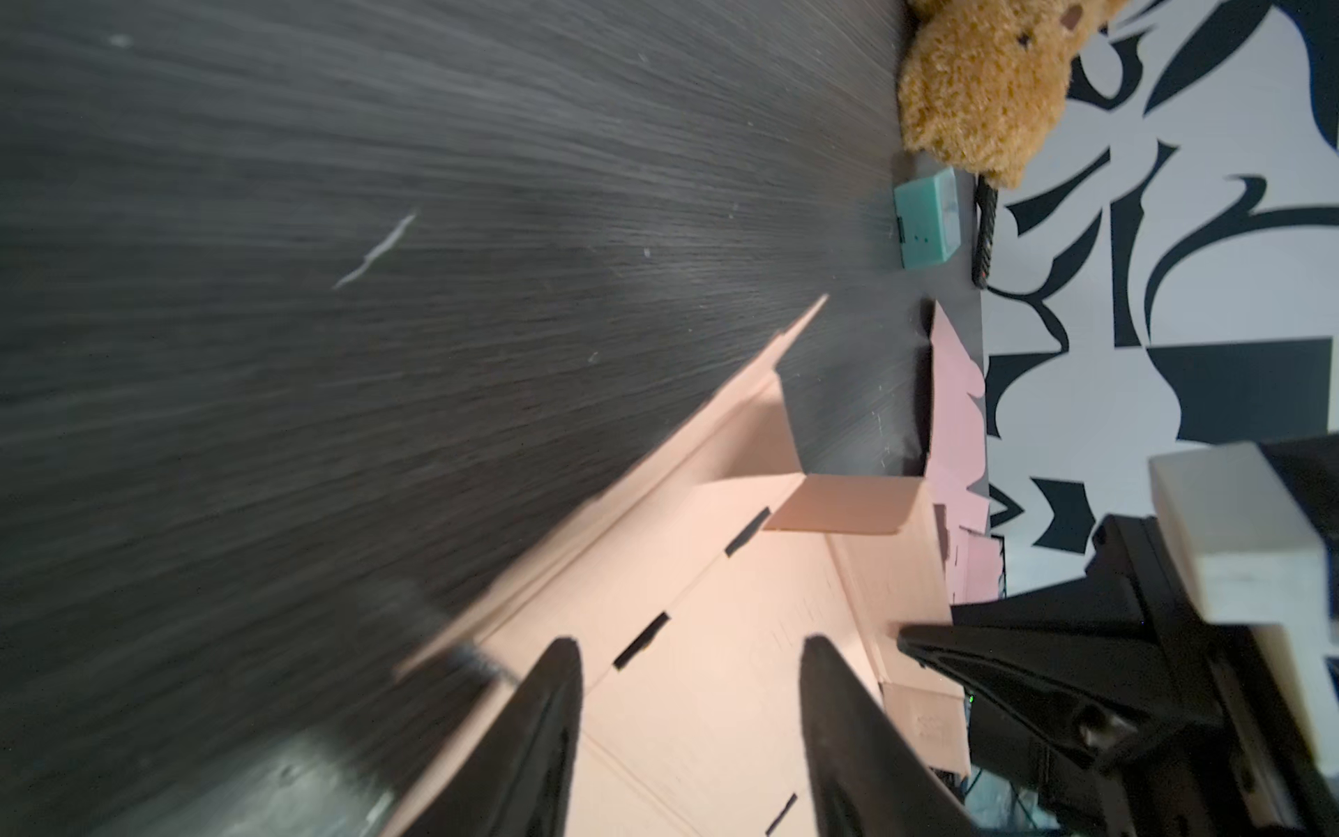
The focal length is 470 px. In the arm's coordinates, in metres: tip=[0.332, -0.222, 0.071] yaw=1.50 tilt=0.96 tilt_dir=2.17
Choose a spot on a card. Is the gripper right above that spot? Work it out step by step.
Card: pixel (753, 579)
Where the gripper would land: (535, 604)
Error right in the picture ≈ 0.078 m
Error up in the picture ≈ -0.007 m, after correcting for the viewing angle (in raw pixels, the point is above the landing spot)
Picture right, in the arm's axes = (cos(yaw), sin(yaw)) = (cos(1.50), sin(1.50)) = (0.071, 0.997)
Picture up, in the arm's axes = (-sin(yaw), cos(yaw)) = (-0.997, 0.071)
Move = error right × picture right + error up × picture up = 0.078 × (0.071, 0.997) + (-0.007) × (-0.997, 0.071) = (0.013, 0.077) m
Goal = tip + move = (0.332, -0.222) + (0.013, 0.077) = (0.345, -0.145) m
Length of the move = √(0.013² + 0.077²) = 0.078 m
Lined up (within 0.02 m)? 0.078 ≥ 0.02, so no
